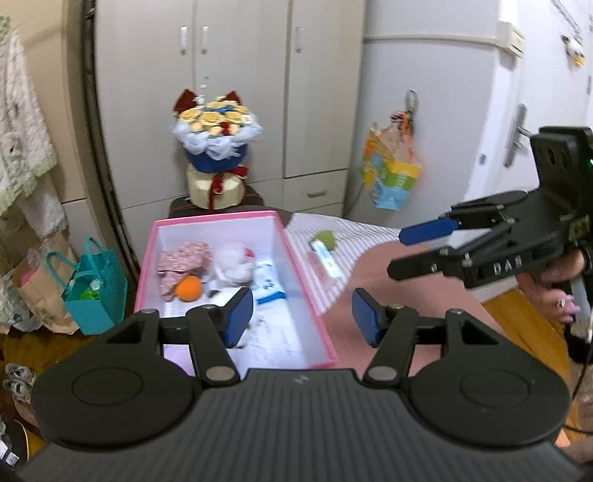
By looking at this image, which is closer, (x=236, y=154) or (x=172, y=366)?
(x=172, y=366)

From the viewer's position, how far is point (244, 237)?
47.3 centimetres

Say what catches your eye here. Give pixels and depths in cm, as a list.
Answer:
- floral fabric toy (182, 258): 40.0 cm
- pink box (304, 295): 33.1 cm
- white tube (328, 260): 47.0 cm
- orange ball (188, 288): 39.4 cm
- white plush (234, 261): 38.5 cm
- flower bouquet (215, 148): 71.1 cm

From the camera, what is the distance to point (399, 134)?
0.911 meters

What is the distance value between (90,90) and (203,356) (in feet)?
3.643

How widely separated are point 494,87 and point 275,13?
2.544 feet

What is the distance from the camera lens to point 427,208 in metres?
0.895

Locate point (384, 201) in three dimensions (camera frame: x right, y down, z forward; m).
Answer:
(0.301, -0.098, 0.949)

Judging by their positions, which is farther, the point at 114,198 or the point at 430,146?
the point at 114,198

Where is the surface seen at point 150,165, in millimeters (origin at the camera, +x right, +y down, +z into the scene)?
(-553, -236, 901)

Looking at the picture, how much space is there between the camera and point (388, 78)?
96.3 cm

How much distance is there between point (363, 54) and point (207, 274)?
117.9 cm

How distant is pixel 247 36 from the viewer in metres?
0.800

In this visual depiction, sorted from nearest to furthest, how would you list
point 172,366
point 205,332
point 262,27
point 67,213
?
1. point 172,366
2. point 205,332
3. point 262,27
4. point 67,213

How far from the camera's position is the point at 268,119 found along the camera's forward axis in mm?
1020

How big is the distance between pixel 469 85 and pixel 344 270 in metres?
0.658

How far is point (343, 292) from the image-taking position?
0.469m

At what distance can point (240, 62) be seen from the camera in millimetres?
847
